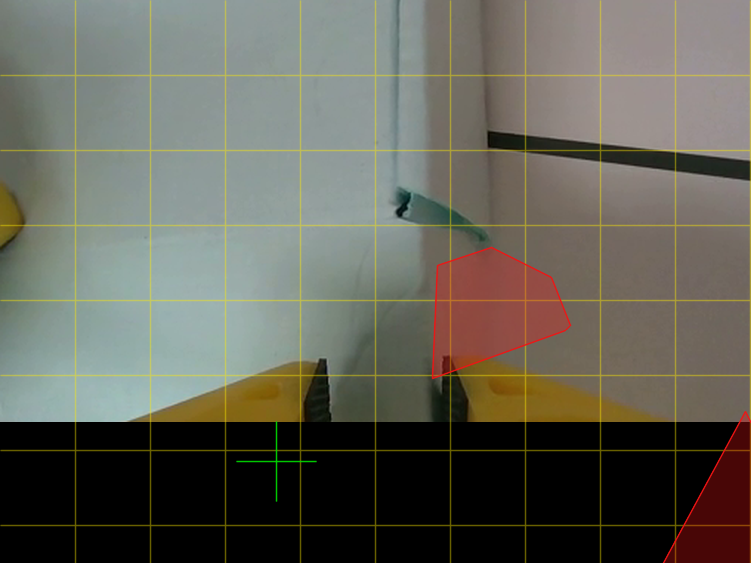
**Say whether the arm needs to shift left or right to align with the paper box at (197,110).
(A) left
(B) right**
A

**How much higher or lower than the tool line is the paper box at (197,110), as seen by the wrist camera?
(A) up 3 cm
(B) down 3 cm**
A

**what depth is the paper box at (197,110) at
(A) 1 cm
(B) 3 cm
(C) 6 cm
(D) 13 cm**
D

